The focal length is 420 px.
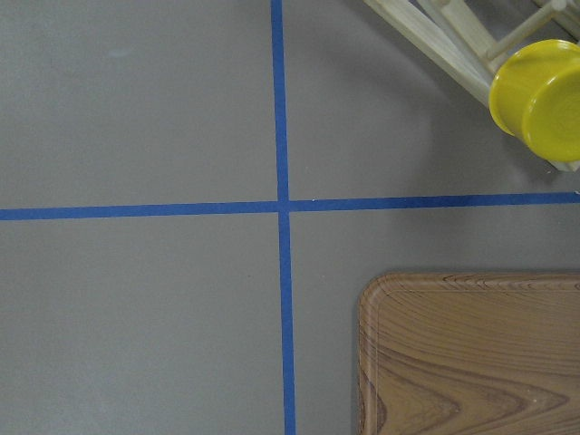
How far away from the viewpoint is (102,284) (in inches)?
14.84

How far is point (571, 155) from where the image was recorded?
0.287 metres

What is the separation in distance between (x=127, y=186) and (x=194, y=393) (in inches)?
7.71

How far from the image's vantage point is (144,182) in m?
0.375

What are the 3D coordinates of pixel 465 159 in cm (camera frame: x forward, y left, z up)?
(37.6, -15.7, 5.4)

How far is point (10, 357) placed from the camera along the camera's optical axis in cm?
37.8

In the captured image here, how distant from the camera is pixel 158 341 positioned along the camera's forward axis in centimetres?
37.8

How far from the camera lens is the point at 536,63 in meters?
0.296

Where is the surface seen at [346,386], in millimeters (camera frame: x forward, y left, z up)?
(379, -51, -151)

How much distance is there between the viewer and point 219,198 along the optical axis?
1.233 ft

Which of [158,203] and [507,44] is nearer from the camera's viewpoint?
[507,44]

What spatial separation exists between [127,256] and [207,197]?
8.9 cm

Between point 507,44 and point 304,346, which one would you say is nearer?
point 507,44

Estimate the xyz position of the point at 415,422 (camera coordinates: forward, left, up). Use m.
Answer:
(0.363, -0.108, -0.176)

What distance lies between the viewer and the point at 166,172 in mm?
375

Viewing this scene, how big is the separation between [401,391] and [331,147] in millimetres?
222

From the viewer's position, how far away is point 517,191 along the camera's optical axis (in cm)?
37.7

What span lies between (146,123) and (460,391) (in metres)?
0.361

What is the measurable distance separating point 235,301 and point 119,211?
0.430ft

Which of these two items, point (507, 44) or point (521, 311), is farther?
point (521, 311)

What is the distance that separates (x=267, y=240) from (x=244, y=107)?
121 mm
